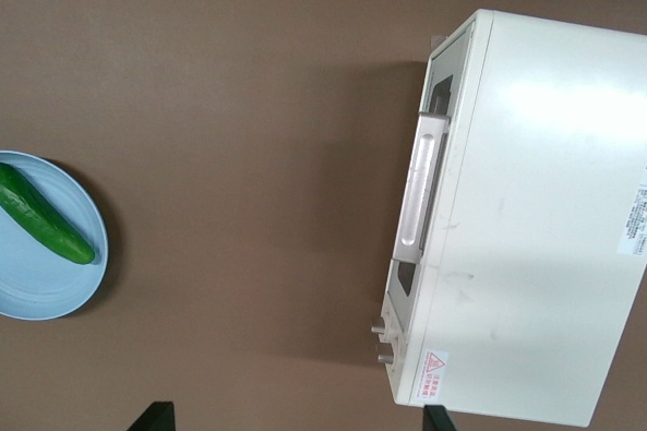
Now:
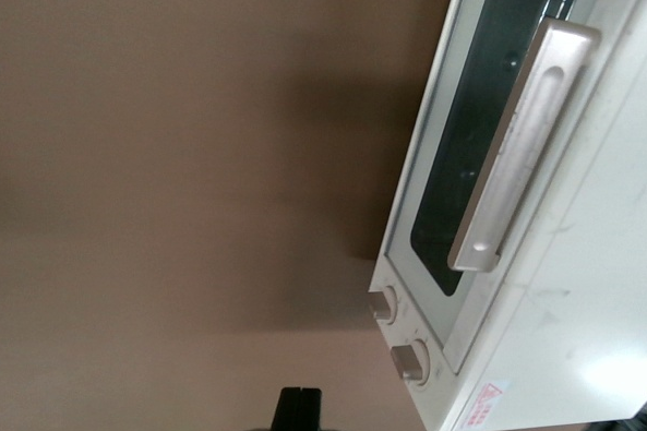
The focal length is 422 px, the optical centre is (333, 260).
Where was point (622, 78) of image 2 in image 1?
[460, 136]
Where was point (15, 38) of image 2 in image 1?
[172, 149]
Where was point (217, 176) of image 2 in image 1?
[272, 230]
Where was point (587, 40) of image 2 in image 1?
[443, 121]
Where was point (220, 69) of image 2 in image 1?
[278, 163]
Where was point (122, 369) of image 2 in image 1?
[193, 376]
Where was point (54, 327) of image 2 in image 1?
[154, 333]
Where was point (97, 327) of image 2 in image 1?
[182, 337]
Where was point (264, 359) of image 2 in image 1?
[299, 385]
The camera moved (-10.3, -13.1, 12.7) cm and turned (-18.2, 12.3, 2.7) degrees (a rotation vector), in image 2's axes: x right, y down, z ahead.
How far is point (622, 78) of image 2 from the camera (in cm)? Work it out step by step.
Match in image 1: (460, 136)
Lens distortion: small
Corrected for the turn = (460, 136) rotated by (18.2, -12.3, -2.7) degrees = (368, -26)
Disparity in x = 368 - 622 = -254 px
Pixels from centre = 368 - 333 = 35 px
Depth = (focal length * move right - pixels from centre * move ahead) / disparity = (422 * (-10.3) - 35 * 12.7) / (-254) = (-4346.6 - 444.5) / (-254) = -4791.1 / (-254) = 18.9 cm
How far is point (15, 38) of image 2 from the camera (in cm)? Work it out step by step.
Match in image 1: (172, 149)
Lens distortion: small
Corrected for the turn = (172, 149) rotated by (18.2, -12.3, -2.7) degrees = (7, -28)
Disparity in y = -28 - 38 = -66 px
Pixels from centre = -28 - 260 = -288 px
Depth = (focal length * move down - pixels from centre * move ahead) / disparity = (422 * (-13.1) - (-288) * 12.7) / (-66) = (-5528.2 - (-3657.6)) / (-66) = -1870.6 / (-66) = 28.3 cm
